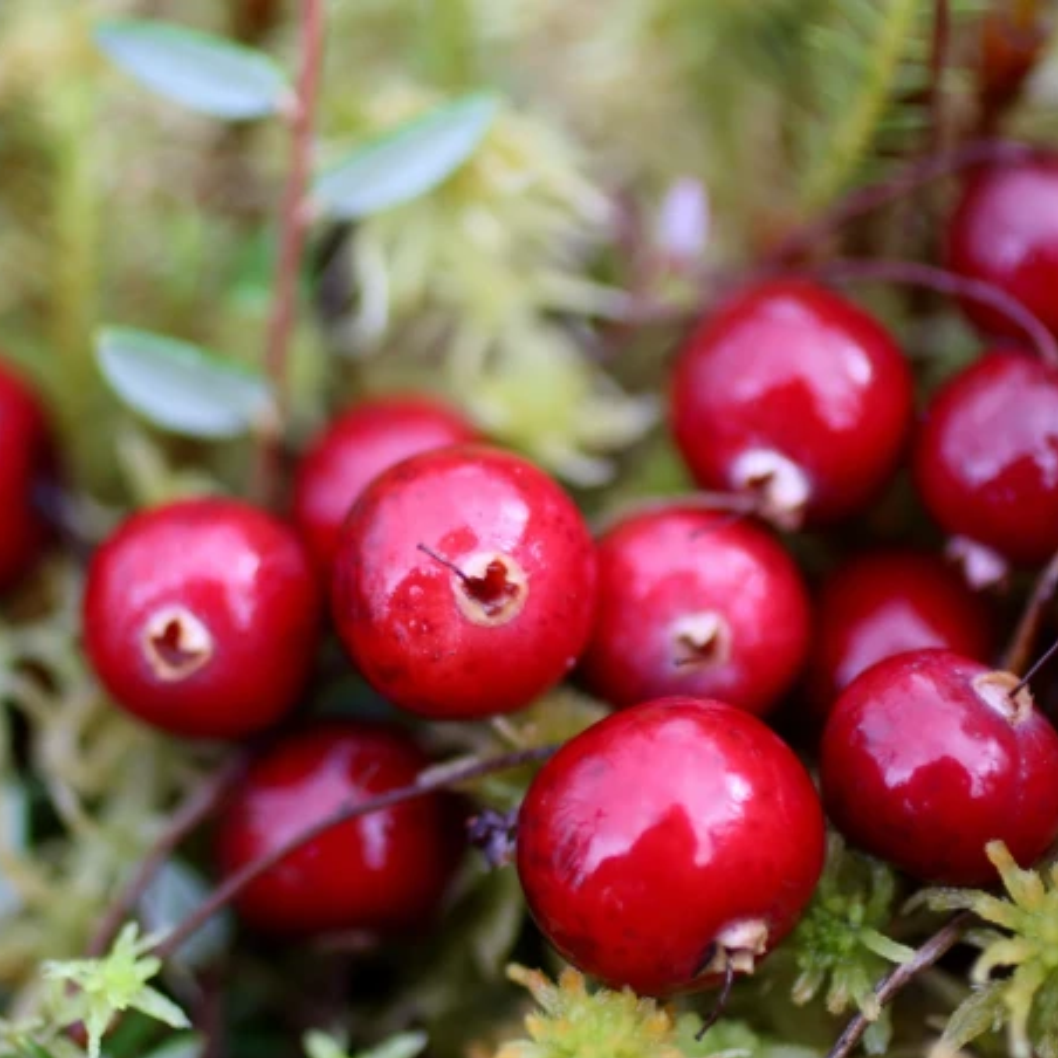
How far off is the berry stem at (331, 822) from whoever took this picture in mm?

93

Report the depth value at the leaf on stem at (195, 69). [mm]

109

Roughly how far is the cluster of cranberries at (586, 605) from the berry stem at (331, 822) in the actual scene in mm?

15

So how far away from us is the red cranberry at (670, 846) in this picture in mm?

84

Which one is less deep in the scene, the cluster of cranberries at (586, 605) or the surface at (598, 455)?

cluster of cranberries at (586, 605)

